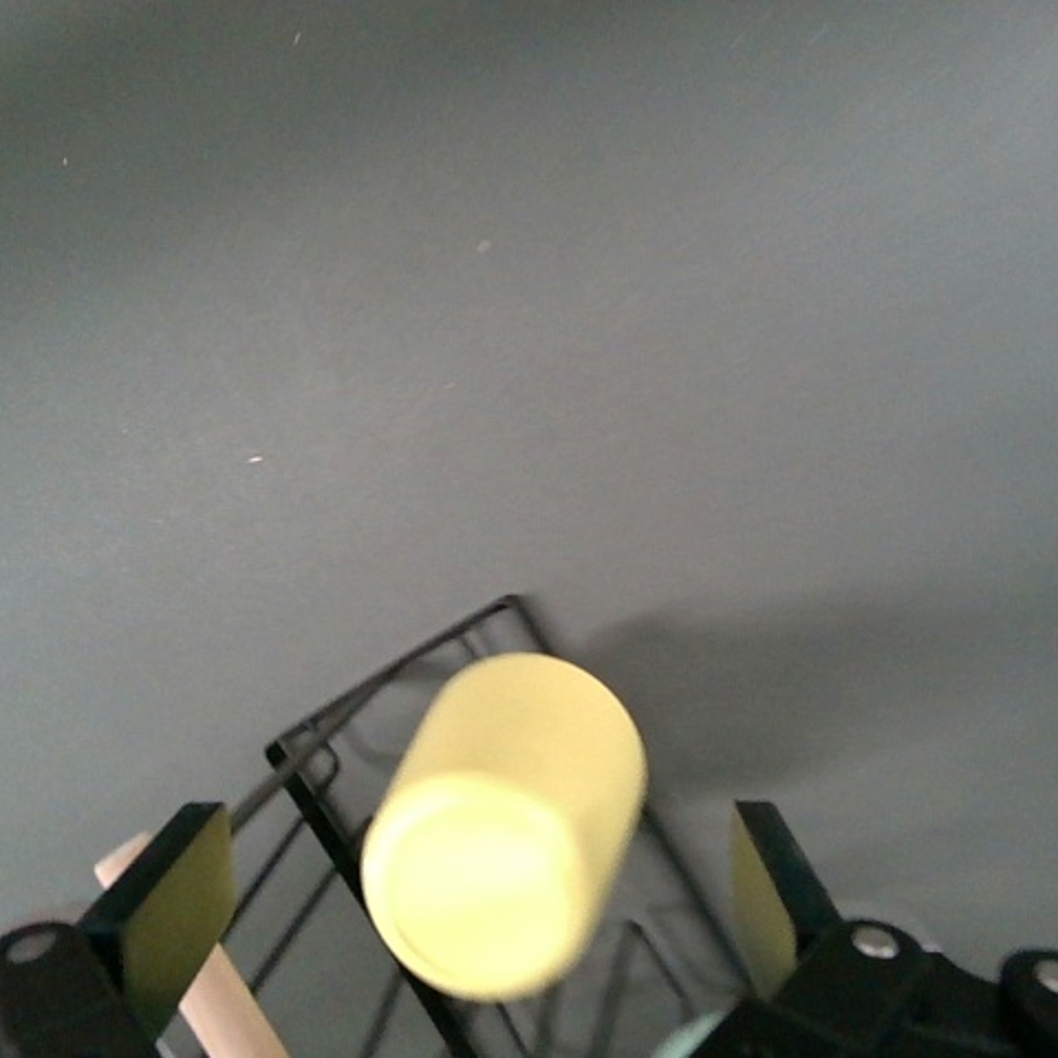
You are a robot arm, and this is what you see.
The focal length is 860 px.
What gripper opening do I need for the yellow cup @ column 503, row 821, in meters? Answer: 0.062
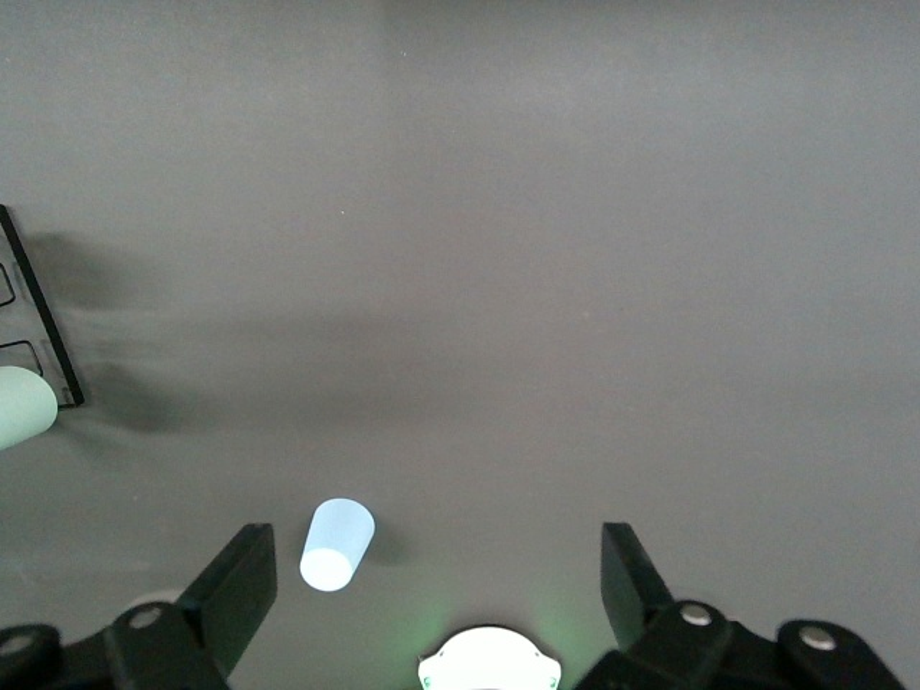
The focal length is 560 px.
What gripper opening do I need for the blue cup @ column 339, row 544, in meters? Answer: 0.070
